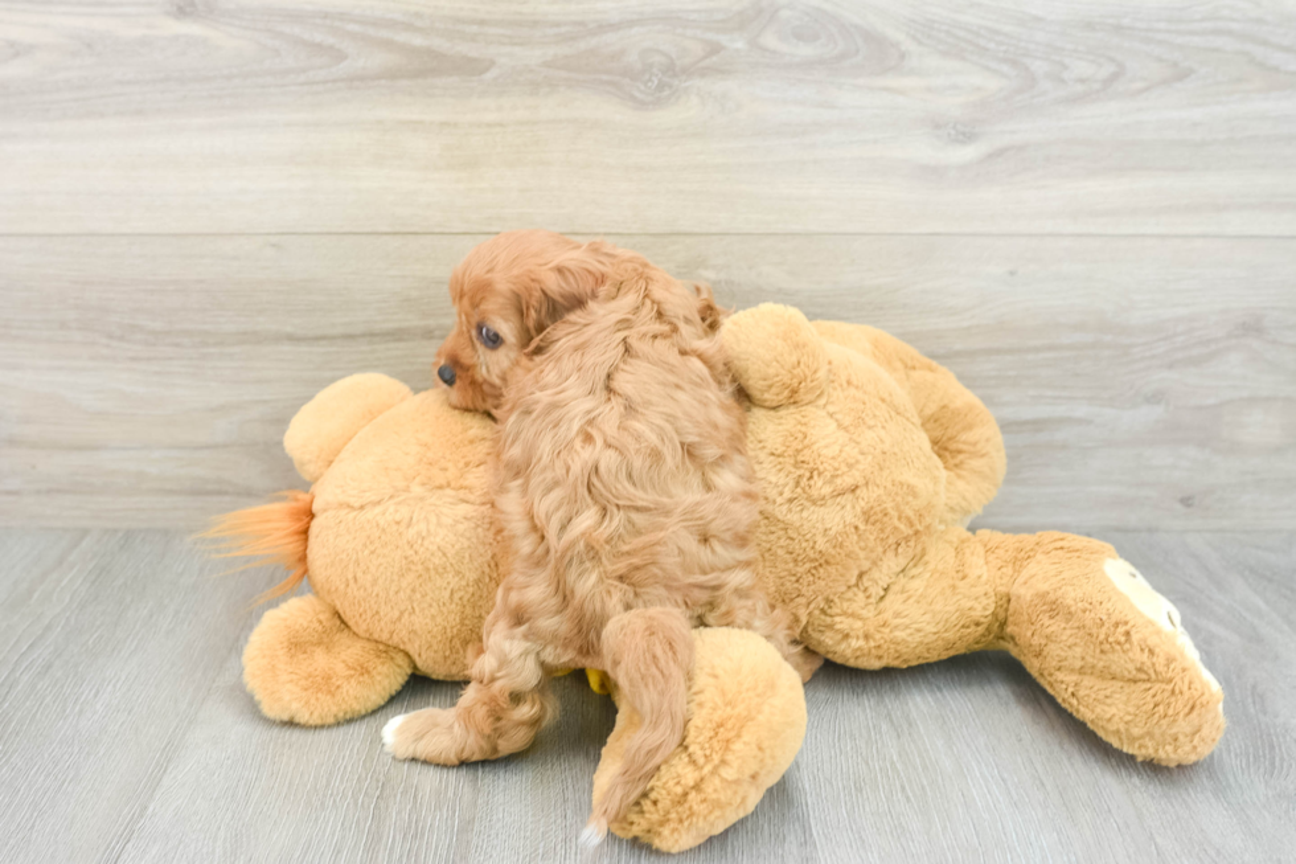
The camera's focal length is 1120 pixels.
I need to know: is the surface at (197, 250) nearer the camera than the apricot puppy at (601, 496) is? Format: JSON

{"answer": false}

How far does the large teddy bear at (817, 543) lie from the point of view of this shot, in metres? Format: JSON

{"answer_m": 0.623}

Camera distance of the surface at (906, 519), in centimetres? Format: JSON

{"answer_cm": 63.5}

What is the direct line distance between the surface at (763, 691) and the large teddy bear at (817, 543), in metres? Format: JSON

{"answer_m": 0.116}

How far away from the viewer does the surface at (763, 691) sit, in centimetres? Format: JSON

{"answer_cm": 53.4}

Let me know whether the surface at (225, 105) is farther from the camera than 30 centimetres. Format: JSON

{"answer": true}

